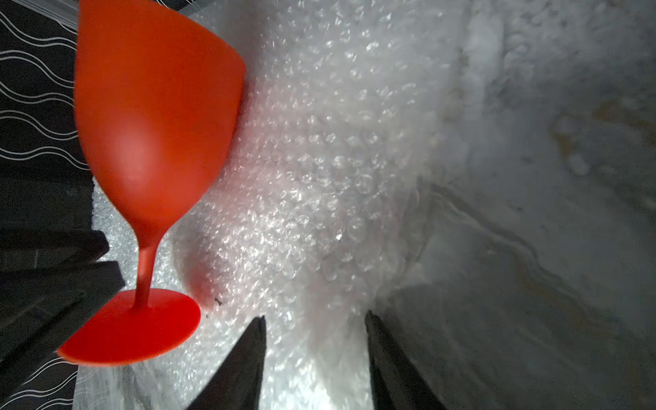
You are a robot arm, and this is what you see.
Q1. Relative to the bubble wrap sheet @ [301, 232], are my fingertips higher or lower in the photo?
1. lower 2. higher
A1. 1

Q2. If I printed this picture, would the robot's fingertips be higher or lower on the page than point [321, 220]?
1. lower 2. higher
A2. 1

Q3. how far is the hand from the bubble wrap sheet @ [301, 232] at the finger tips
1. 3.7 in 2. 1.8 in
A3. 2

